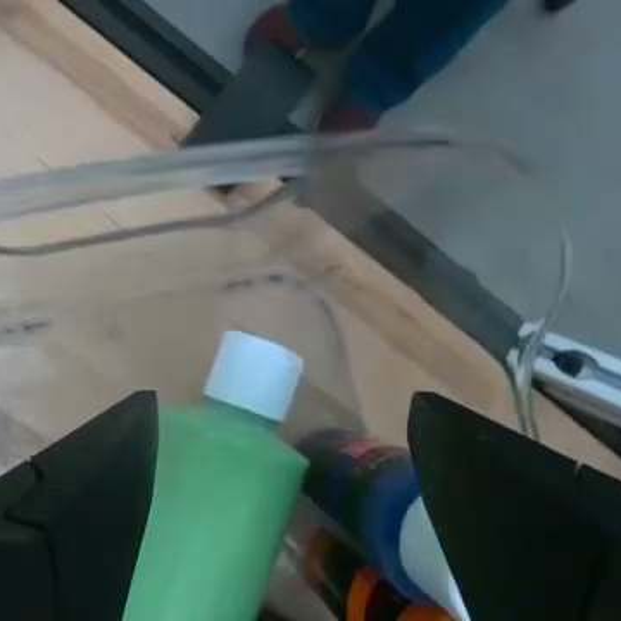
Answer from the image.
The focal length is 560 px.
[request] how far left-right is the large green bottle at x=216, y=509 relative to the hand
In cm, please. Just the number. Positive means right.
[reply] -1.8
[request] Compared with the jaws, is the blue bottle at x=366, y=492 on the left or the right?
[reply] right
